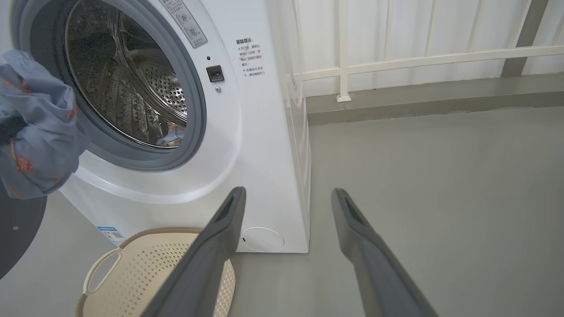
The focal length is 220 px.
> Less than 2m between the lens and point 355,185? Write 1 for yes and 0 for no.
1
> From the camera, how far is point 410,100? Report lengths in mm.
approximately 1013mm
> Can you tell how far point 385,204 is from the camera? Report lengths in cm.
approximately 60.3cm
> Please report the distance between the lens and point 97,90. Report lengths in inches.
approximately 18.9in
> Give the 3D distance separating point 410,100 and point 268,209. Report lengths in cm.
approximately 93.8cm
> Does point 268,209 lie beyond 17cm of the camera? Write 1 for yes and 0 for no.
1
